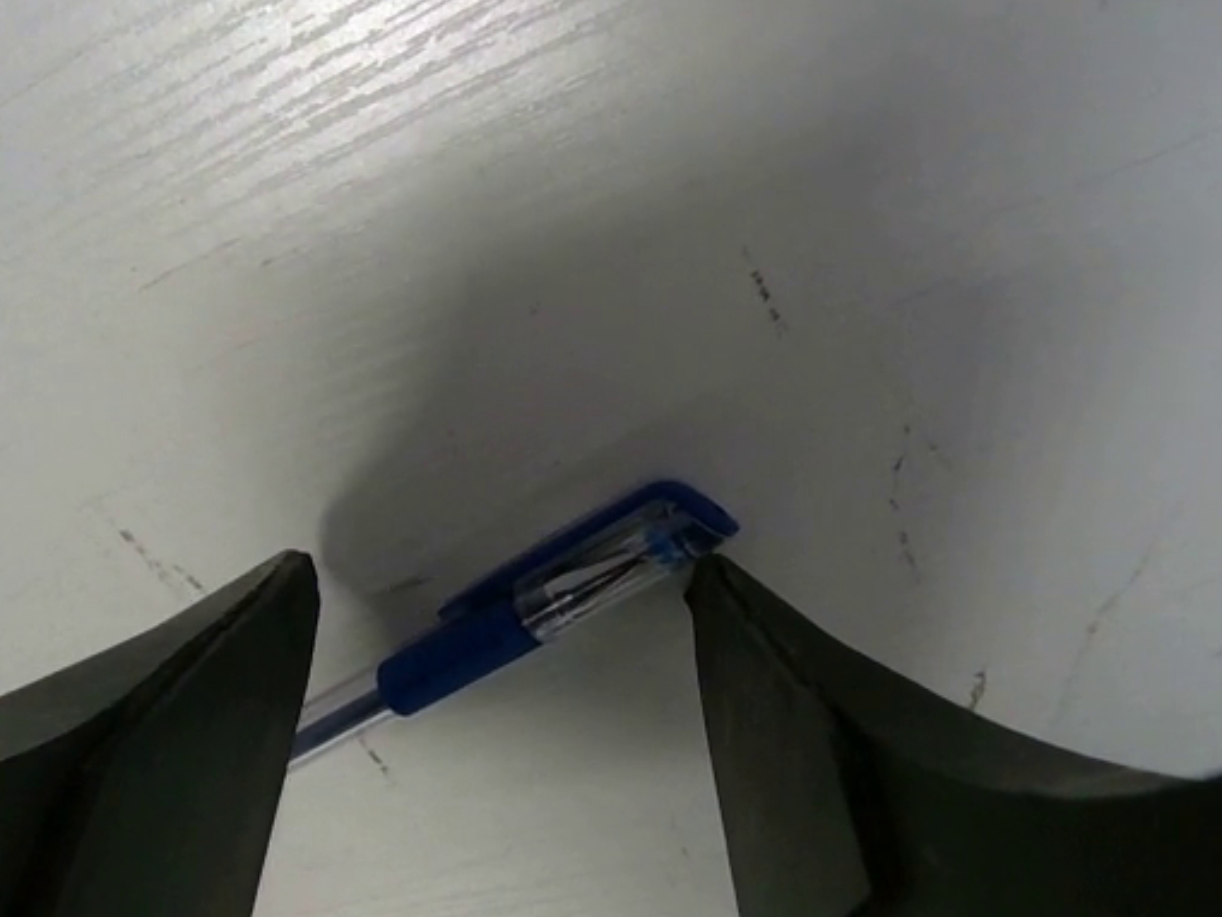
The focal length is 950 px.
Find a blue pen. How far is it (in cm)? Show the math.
Position in the image: (665, 525)
Endpoints: (479, 580), (520, 656)
Apparent span = sqrt((520 - 479)^2 + (656 - 580)^2) = 86 px
Physical span ≈ 1.4 cm
Depth = focal length * physical span / apparent span = 950 * 1.4 / 86 = 15.5 cm
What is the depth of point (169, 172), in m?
0.128
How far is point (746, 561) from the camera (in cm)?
14.7
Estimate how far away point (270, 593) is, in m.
0.126
